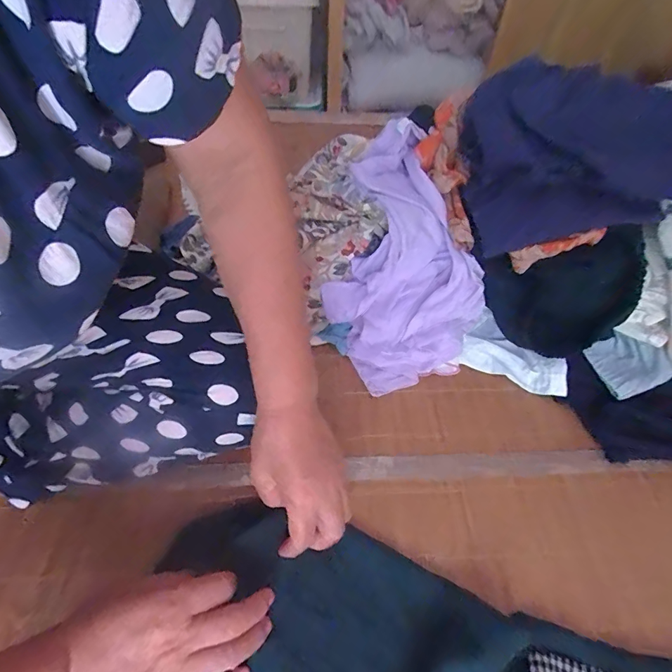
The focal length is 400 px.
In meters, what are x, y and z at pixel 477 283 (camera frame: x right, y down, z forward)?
(0.175, -0.065, 0.493)

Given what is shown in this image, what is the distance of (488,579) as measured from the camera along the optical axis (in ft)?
1.203

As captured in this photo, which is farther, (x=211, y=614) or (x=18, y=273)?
(x=211, y=614)

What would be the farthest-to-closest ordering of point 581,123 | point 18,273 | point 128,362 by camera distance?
point 581,123, point 128,362, point 18,273

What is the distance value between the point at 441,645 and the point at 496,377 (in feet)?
0.990

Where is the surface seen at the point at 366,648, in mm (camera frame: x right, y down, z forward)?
(25, 256, 327)

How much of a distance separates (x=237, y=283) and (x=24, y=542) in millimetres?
316

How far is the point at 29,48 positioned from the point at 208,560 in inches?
15.07

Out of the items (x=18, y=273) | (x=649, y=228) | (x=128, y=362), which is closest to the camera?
(x=18, y=273)

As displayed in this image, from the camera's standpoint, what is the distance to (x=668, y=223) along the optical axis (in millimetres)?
469

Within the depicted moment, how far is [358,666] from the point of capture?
31.9cm

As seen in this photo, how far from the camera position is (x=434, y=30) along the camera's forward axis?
65.56 inches

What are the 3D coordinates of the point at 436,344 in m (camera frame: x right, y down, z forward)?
(0.131, 0.011, 0.517)

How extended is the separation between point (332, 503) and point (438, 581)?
0.119m

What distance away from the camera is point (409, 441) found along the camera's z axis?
1.493 ft

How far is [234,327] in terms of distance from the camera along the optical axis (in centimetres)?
38.6

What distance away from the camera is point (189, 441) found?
0.372m

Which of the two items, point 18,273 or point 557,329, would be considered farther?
point 557,329

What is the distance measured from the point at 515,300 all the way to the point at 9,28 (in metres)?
0.589

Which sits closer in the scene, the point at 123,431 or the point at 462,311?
the point at 123,431

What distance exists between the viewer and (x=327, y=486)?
0.340 meters

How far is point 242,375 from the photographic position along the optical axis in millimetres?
362

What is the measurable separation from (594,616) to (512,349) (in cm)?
28.9
